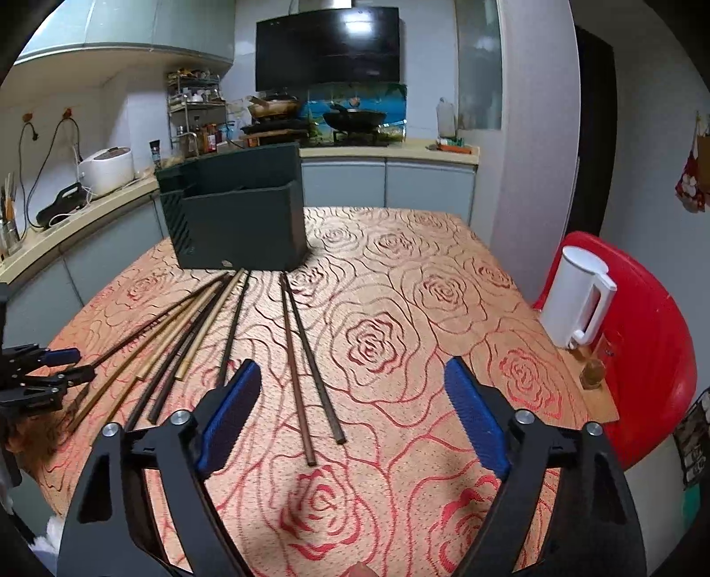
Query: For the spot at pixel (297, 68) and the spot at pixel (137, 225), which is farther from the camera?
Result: The farther one is the spot at pixel (297, 68).
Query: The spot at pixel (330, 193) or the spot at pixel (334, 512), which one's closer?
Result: The closer one is the spot at pixel (334, 512).
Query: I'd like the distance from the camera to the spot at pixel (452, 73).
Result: 113.8 cm or so.
